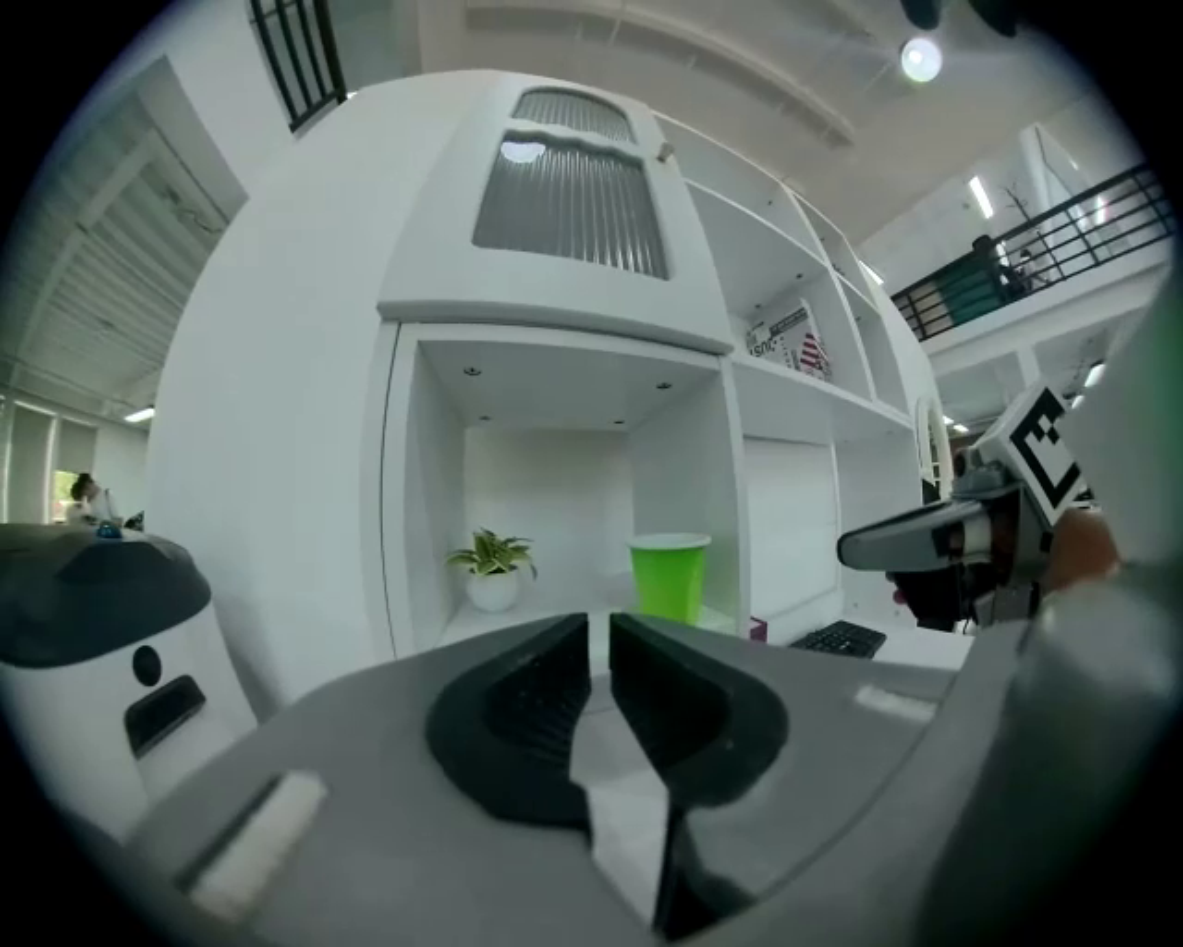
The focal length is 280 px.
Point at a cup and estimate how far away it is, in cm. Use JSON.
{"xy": [668, 578], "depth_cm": 20.1}
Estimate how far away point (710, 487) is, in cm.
25.5
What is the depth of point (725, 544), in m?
0.234
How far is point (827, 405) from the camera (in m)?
0.363
